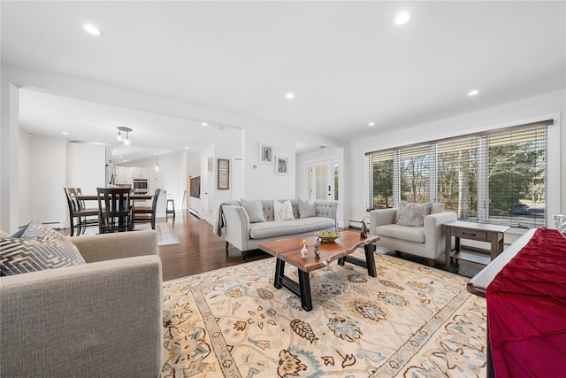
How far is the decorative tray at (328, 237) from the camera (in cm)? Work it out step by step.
Edges: (315, 233), (340, 236)
True size ≈ 29.1 cm
Apparent size = √((340 - 315)² + (236 - 233)²) = 25 px
Focal length ≈ 210 px
Depth = focal length · true size / apparent size = 210 · 29.1 / 25 = 244.4 cm
